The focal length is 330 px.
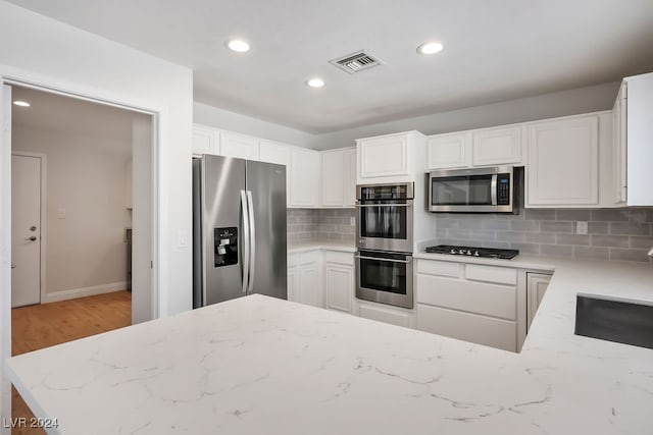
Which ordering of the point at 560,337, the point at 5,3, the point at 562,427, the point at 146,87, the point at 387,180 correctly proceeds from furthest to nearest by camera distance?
the point at 387,180, the point at 146,87, the point at 5,3, the point at 560,337, the point at 562,427

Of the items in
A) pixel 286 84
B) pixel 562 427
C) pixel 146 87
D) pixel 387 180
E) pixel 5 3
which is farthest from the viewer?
pixel 387 180

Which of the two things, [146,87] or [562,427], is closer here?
[562,427]

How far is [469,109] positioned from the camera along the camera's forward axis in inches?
137

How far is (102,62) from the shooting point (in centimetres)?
207

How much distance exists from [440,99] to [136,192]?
2.83 metres

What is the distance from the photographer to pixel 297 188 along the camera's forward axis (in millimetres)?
4020

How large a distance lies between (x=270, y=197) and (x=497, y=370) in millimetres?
2446

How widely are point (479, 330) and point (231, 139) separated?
2895mm

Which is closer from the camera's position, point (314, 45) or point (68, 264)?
point (314, 45)

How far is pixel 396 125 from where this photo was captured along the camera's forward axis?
13.3 ft

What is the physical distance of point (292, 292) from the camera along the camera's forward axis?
357 centimetres

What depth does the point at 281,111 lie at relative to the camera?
11.9 feet

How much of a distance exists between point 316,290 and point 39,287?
3.91 metres

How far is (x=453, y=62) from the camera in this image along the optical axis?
7.90 ft

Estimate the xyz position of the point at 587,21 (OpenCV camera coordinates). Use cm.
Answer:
(147, -110, 187)

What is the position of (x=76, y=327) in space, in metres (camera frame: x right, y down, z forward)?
(-2.81, 1.24, 3.73)

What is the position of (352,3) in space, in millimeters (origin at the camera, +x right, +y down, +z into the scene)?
(135, -1114, 1730)

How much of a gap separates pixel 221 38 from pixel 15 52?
3.48 ft

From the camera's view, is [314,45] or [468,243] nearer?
[314,45]

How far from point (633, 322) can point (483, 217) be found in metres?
1.91

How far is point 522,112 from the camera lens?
319 cm

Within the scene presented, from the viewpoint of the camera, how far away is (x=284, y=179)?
10.4ft
